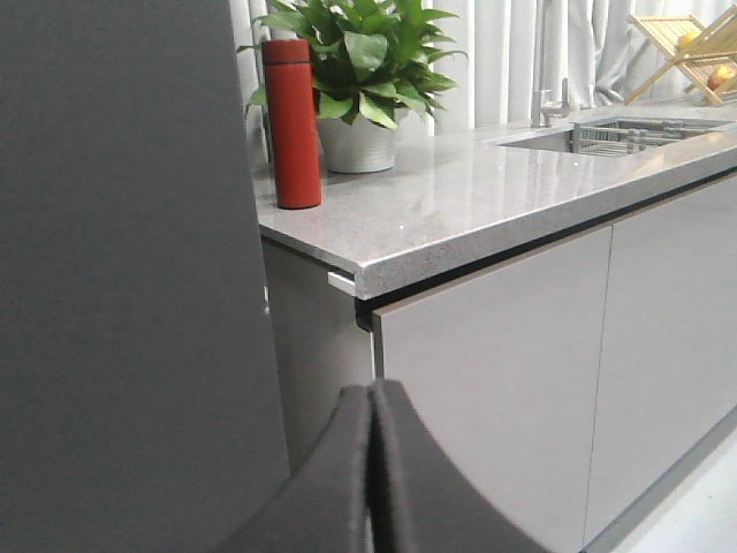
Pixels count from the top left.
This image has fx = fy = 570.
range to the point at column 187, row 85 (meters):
0.40
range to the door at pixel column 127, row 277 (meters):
0.40
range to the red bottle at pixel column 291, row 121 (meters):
0.84
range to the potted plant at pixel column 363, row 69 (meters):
1.00
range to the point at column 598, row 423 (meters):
1.06
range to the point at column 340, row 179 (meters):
1.07
